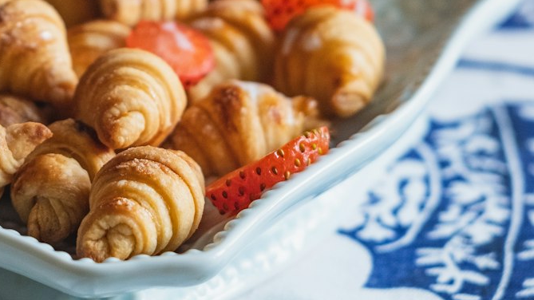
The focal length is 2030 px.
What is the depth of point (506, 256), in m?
0.45
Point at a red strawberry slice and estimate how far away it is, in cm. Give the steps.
Location: (267, 172)
Edge pixels: (213, 203), (328, 135)
Size in pixels = sqrt((328 - 213)^2 + (203 - 135)^2) = 134 px
Real size: about 2.8 cm
Distance from the camera = focal length * real size / size in pixels = 2030 * 2.8 / 134 = 42.4 cm
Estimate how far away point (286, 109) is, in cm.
44.9
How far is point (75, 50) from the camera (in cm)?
47.6
